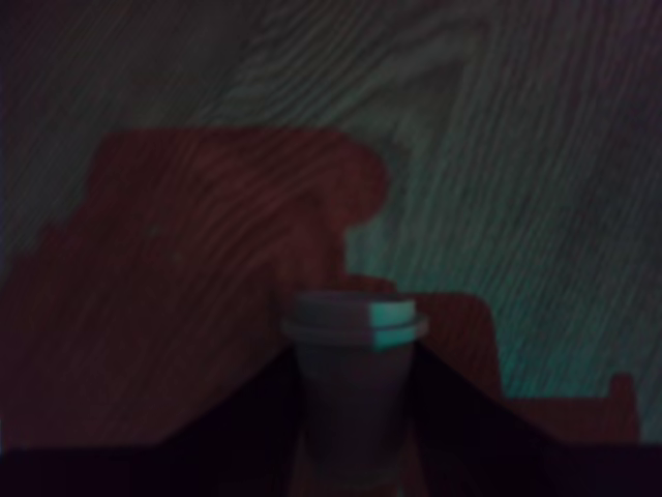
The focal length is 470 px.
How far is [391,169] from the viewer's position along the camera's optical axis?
139 millimetres

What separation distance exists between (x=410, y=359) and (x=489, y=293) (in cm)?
3.7

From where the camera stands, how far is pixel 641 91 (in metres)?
0.135

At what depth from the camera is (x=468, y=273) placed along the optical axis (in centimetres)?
13.4

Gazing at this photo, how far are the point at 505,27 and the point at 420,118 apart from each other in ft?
0.122

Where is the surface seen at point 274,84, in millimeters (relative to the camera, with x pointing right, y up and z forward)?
(-18, 52, 144)

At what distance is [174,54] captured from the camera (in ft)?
0.485

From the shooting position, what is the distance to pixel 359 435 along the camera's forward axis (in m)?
0.106

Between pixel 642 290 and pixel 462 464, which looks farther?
pixel 642 290

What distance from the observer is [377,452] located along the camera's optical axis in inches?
4.22

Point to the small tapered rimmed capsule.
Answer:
(355, 362)

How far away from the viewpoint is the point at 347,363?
102mm

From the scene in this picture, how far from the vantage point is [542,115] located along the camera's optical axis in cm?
13.6

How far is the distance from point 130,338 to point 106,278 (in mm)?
20

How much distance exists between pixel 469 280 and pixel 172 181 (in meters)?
0.094

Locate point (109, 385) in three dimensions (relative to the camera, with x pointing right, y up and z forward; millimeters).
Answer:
(-67, -40, 139)

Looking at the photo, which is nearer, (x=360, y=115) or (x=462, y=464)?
(x=462, y=464)
